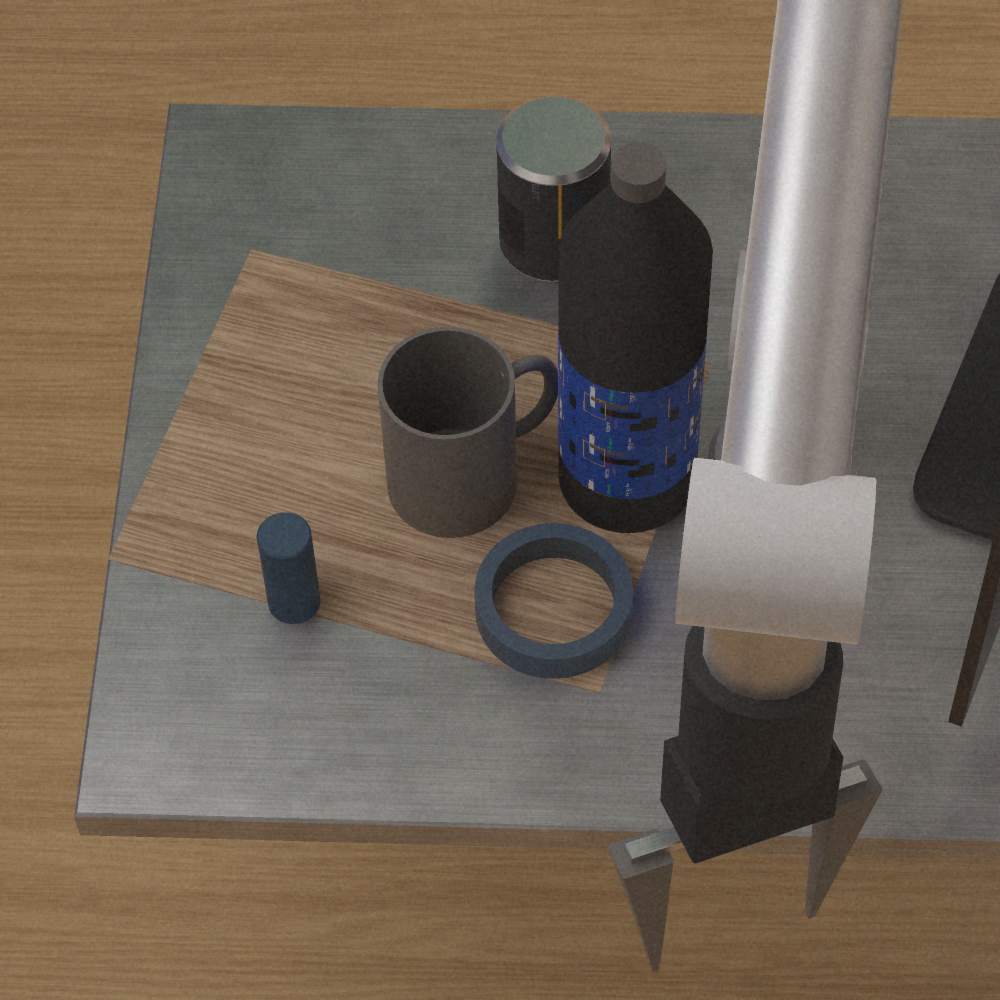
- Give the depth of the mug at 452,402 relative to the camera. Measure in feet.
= 5.9
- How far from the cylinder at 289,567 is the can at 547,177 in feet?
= 1.0
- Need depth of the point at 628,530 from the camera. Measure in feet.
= 5.8
